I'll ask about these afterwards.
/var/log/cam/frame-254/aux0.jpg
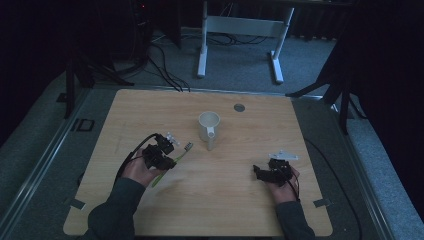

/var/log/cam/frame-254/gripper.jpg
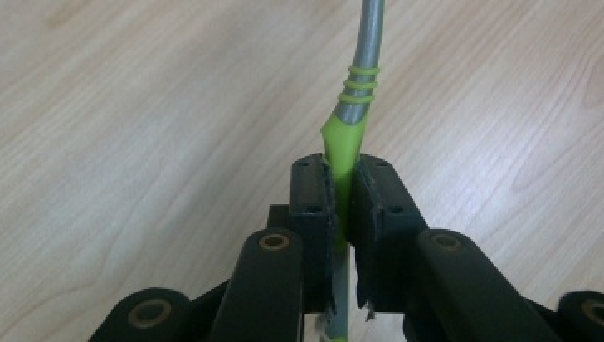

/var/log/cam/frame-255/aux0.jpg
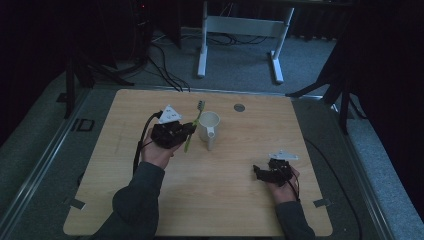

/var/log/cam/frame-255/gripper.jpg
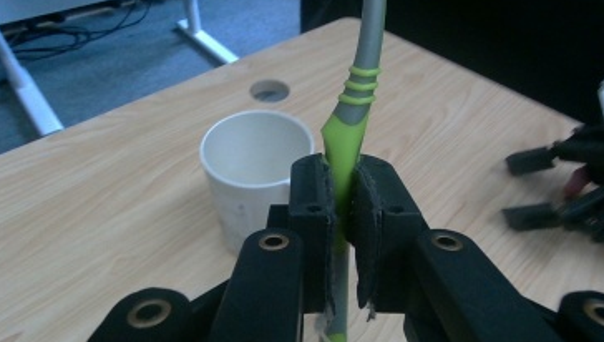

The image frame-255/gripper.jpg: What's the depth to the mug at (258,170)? about 12 inches
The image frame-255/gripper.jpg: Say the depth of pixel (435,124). about 17 inches
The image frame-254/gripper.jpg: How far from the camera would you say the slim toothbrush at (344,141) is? about 4 inches
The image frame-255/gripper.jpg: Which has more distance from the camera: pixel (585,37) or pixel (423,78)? pixel (585,37)
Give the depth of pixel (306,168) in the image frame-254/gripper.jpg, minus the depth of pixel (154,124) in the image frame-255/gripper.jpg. -12 inches
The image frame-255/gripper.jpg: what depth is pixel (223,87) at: about 18 inches
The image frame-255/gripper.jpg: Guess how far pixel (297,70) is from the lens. about 19 inches
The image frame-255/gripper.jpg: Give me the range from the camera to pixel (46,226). about 12 inches
